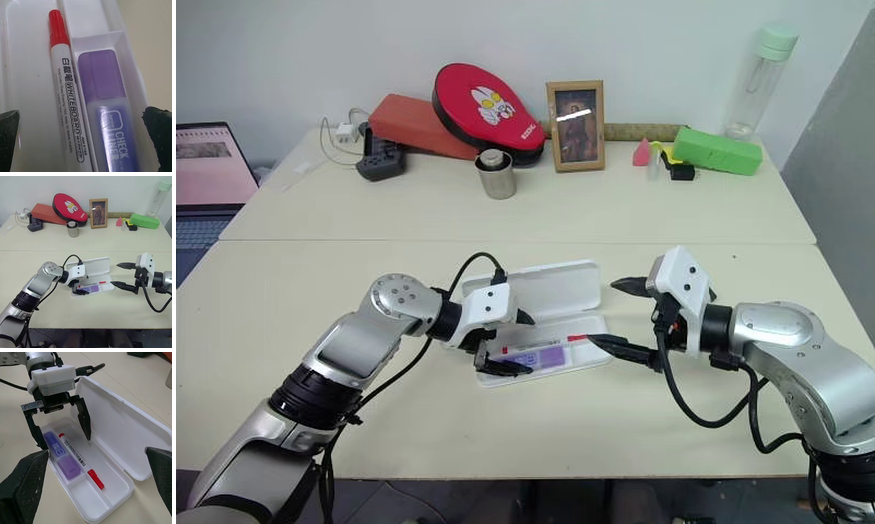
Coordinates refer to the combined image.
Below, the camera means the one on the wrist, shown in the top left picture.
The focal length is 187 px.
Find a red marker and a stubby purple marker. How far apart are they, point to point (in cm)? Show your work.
Red marker: pixel (68, 127), depth ≈ 10.6 cm
Stubby purple marker: pixel (110, 127), depth ≈ 10.4 cm
Offset across the image ≈ 2.3 cm
Depth offset = 10.6 - 10.4 = 0.2 cm
Distance = √(offset across the image² + depth offset²) = √(2.3² + 0.2²) = 2.3 cm
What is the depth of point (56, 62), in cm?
11.7
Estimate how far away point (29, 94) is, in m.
0.124
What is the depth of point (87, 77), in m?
0.113
